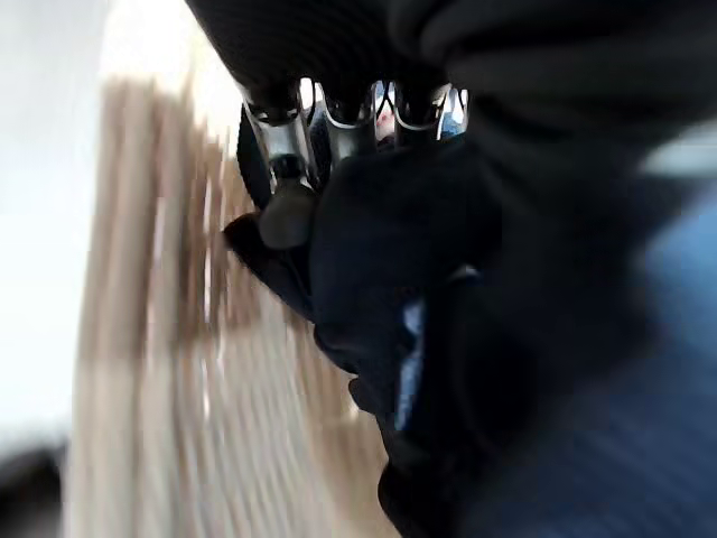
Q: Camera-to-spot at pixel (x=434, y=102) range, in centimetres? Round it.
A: ~11 cm.
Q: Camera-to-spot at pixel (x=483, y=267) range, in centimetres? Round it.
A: ~7 cm.
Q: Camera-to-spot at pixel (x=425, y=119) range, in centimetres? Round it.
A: ~12 cm.
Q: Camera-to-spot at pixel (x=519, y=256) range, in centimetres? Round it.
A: ~7 cm.
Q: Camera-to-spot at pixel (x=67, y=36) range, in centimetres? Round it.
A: ~20 cm.
